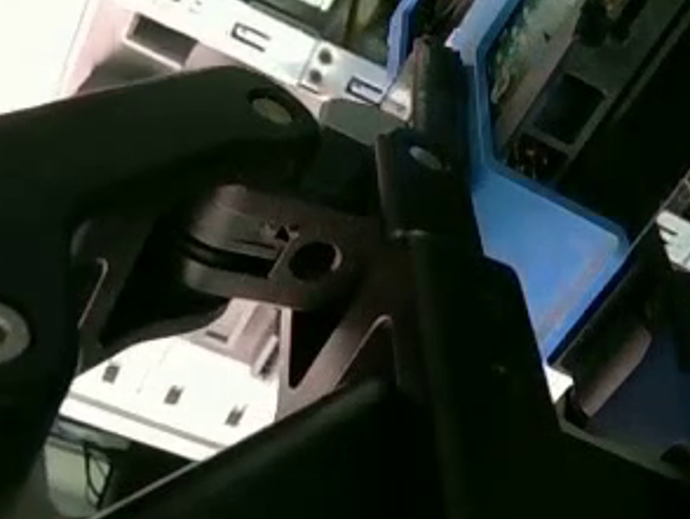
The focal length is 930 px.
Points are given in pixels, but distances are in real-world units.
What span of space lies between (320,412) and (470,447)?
14 mm

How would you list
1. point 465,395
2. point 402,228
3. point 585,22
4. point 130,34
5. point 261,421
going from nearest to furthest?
point 465,395, point 402,228, point 585,22, point 130,34, point 261,421

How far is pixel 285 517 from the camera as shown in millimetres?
71

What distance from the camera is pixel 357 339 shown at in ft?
0.327

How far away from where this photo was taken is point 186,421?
605mm

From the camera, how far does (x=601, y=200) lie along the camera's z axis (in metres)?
0.134

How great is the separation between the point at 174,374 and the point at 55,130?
1.651 feet

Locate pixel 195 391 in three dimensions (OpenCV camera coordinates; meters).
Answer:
(-0.090, 0.080, 0.590)

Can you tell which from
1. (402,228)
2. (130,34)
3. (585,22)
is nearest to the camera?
(402,228)

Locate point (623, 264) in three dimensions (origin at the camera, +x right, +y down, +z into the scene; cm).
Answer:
(4.0, 0.1, 13.1)

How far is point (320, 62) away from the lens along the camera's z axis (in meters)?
0.280

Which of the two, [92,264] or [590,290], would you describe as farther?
[590,290]

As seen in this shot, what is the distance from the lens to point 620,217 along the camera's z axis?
134mm

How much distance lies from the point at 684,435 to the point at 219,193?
0.187 feet

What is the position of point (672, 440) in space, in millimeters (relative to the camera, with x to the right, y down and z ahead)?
(37, 20, 102)

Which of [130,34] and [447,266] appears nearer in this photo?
[447,266]

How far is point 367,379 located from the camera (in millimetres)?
88

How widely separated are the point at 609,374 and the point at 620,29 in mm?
47

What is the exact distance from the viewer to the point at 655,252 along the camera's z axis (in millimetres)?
131

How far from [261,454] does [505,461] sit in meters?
0.020

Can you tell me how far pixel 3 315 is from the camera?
74 millimetres

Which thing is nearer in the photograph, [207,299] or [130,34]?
[207,299]
